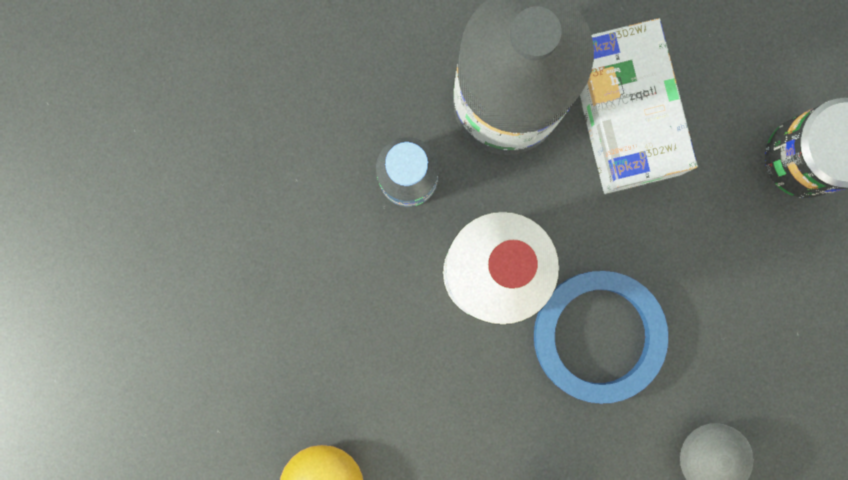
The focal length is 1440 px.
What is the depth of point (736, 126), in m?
1.177
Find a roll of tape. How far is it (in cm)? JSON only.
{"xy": [649, 353], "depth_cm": 114.6}
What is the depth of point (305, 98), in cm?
117.8
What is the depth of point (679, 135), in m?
1.098
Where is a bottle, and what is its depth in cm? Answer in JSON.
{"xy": [501, 268], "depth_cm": 87.1}
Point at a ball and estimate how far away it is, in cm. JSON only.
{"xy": [716, 454], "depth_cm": 111.1}
